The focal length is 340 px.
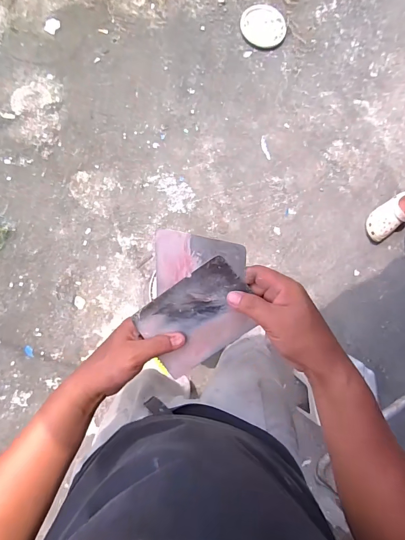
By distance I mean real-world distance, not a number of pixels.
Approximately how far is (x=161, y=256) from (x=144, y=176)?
1.12 metres

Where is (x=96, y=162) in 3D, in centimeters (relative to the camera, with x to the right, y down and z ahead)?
(-43.2, -44.0, 139.0)

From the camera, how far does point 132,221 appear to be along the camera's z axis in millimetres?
1377

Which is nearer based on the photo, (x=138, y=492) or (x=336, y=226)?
(x=138, y=492)

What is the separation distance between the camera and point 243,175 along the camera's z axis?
1.45m

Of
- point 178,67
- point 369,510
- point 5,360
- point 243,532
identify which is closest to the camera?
point 243,532

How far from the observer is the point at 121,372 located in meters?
0.37

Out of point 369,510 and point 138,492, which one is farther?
point 369,510

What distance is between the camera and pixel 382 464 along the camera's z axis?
328 mm

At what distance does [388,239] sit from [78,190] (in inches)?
53.66

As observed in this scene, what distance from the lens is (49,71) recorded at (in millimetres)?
1424

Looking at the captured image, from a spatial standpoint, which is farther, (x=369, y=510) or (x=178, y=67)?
(x=178, y=67)

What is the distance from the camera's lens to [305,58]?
1.55 meters

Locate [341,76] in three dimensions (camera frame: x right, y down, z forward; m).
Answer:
(0.641, -0.888, 1.564)

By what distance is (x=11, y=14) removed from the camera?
1.44m

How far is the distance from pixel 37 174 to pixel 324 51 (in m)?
1.39

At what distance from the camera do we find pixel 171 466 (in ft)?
1.05

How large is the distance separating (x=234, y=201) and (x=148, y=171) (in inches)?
15.07

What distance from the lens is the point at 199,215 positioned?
1411 mm

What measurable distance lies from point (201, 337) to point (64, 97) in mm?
1407

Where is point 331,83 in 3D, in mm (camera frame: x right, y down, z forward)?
(587, -850, 1552)

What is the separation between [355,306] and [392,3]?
4.802 ft

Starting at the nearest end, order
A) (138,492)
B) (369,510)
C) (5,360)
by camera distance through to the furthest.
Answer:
(138,492)
(369,510)
(5,360)
